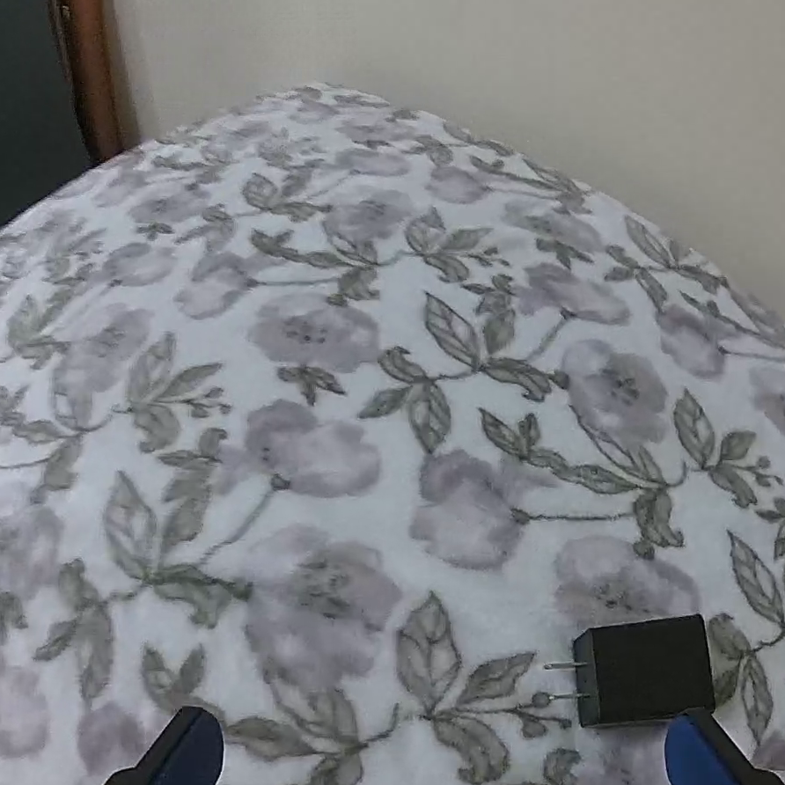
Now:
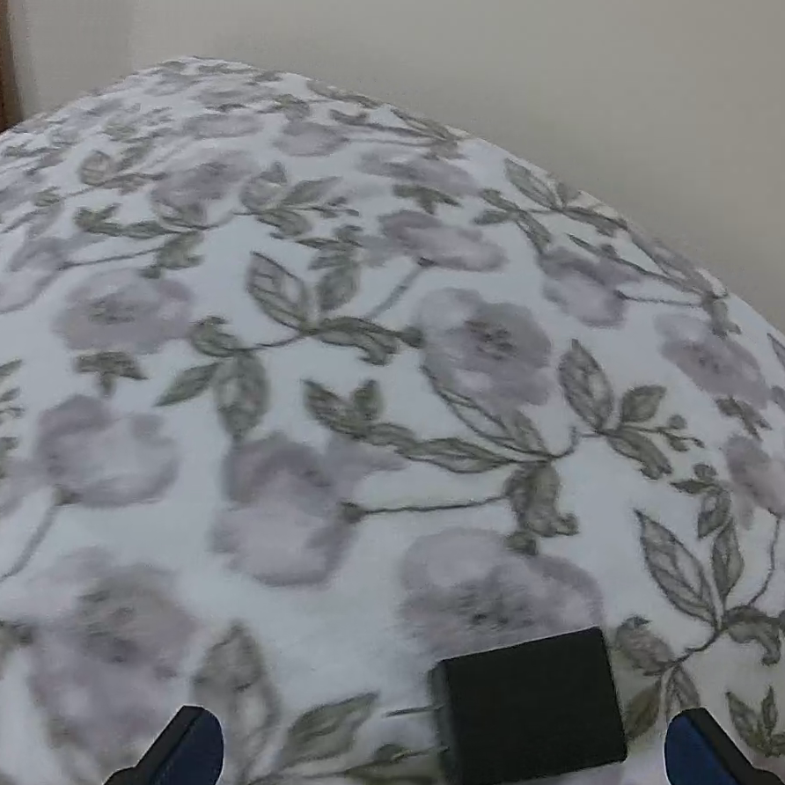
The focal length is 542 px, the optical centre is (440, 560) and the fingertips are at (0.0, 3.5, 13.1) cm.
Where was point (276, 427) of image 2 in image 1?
[459, 445]
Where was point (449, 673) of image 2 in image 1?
[591, 639]
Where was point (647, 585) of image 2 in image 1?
[733, 590]
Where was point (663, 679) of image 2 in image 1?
[741, 664]
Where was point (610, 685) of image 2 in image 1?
[706, 660]
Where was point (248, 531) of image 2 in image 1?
[440, 525]
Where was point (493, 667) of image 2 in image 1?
[626, 637]
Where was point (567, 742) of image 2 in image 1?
[673, 696]
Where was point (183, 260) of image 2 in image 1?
[364, 293]
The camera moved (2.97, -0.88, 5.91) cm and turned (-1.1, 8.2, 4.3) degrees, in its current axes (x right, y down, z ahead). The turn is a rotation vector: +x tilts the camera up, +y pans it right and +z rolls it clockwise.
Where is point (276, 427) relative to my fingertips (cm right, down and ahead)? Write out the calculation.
Same point in image 1: (459, 445)
Lens distortion: too large to triangulate
Depth ≈ 19.0 cm
Right of the camera ≈ -6.1 cm
Down from the camera ≈ -4.9 cm
Offset = (right, down, depth) − fingertips = (-6.1, -4.9, 19.0) − (0.0, 3.5, 13.1) = (-6.1, -8.4, 5.9) cm
Between the fingers? no
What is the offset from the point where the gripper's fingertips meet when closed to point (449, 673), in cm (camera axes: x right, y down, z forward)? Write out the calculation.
Same point in image 1: (591, 639)
Lens distortion: too large to triangulate
Depth ≈ 14.7 cm
Right of the camera = (x − centre x) × depth ÷ focal length = (449 − 440) × 14.7 ÷ 542 = 0.2 cm
Down from the camera = (y − centre y) × depth ÷ focal length = (673 − 560) × 14.7 ÷ 542 = 3.1 cm
Offset = (right, down, depth) − fingertips = (0.2, 3.1, 14.7) − (0.0, 3.5, 13.1) = (0.2, -0.4, 1.6) cm
Between the fingers? no
